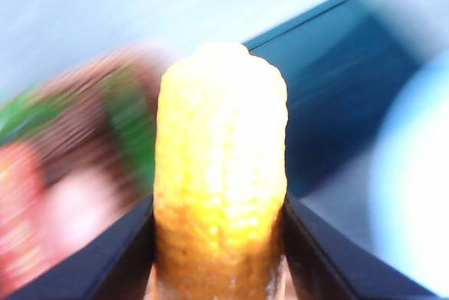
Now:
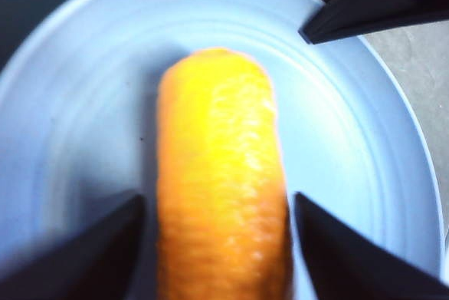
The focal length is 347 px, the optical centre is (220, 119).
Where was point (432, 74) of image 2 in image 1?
out of view
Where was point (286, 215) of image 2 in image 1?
moved
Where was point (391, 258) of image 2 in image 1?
on the gripper
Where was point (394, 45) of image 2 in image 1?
out of view
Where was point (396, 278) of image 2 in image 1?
on the gripper
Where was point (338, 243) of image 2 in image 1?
on the gripper
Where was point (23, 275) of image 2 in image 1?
on the gripper
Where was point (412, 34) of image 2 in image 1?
out of view
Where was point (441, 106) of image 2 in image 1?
out of view
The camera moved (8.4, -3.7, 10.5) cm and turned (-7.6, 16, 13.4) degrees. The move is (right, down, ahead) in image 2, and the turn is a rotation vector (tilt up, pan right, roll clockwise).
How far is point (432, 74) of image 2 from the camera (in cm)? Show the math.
In image 1: out of view, so can't triangulate
Depth ≈ 37.1 cm
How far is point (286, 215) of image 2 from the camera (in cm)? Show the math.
In image 1: it moved, so can't triangulate
Depth ≈ 10.8 cm
